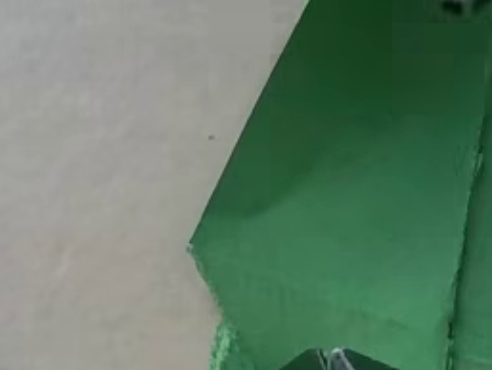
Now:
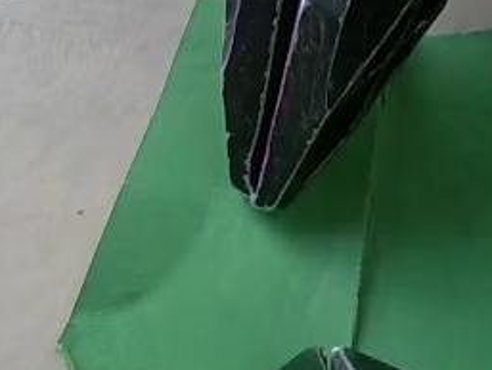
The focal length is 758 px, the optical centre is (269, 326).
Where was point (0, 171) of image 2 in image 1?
[138, 93]
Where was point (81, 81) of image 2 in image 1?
[214, 25]
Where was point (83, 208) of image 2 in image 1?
[213, 133]
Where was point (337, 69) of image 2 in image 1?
moved
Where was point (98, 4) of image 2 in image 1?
out of view
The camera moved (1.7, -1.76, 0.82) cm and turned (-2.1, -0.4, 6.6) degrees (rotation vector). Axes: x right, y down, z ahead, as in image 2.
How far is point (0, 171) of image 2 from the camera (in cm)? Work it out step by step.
In image 1: (138, 93)
Lens distortion: small
Without the rotation = (138, 93) rotated by (2.1, 0.4, -6.6) degrees = (114, 79)
Disparity in x = 114 - 0 = 114 px
Pixels from centre = 114 - 269 = -155 px
Depth = (focal length * move right - pixels from centre * move ahead) / disparity = (758 * 1.7 - (-155) * 0.82) / 114 = (1288.6 - (-127.1)) / 114 = 1415.7 / 114 = 12.4 cm
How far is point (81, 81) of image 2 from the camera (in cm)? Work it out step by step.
In image 1: (214, 25)
Lens distortion: small
Without the rotation = (214, 25) rotated by (2.1, 0.4, -6.6) degrees = (182, 1)
Disparity in x = 182 - 81 = 101 px
Pixels from centre = 182 - 269 = -87 px
Depth = (focal length * move right - pixels from centre * move ahead) / disparity = (758 * 1.7 - (-87) * 0.82) / 101 = (1288.6 - (-71.34)) / 101 = 1359.94 / 101 = 13.5 cm
